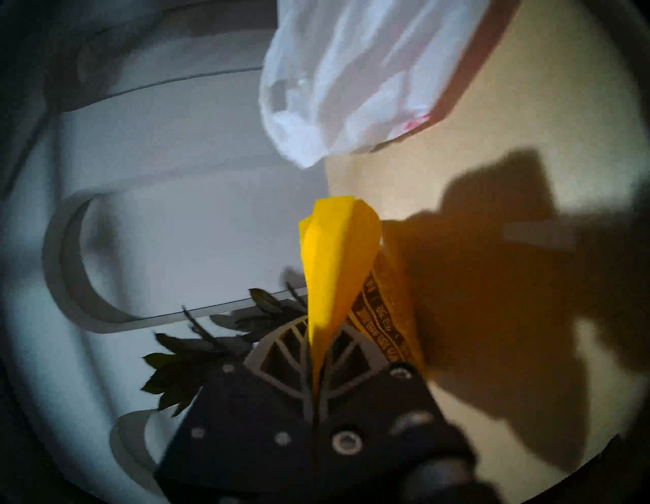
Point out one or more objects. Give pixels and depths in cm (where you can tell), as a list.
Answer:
- pouch (333, 260)
- bag (351, 70): 13.6 cm

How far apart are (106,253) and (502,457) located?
73.06 inches

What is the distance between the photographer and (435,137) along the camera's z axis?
17.3 centimetres

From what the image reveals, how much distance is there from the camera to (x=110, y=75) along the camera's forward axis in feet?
4.133

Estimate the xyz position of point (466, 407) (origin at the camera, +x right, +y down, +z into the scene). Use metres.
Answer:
(0.123, 0.132, 0.185)

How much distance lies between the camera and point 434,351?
223 mm

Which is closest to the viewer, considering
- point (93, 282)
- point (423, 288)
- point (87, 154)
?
point (423, 288)

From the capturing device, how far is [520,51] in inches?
3.64

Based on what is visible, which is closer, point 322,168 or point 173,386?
point 173,386

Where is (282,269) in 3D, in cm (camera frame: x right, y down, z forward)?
(-24.4, 12.0, 154.0)

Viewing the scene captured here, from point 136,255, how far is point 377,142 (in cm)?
162.8

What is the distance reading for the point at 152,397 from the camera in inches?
47.79

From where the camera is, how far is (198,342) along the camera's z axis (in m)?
1.253

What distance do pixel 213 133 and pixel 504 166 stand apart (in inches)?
56.58

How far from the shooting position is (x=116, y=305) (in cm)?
133.9

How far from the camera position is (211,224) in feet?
4.716

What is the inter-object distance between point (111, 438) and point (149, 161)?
172.8 centimetres

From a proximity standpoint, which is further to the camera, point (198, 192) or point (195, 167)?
point (198, 192)
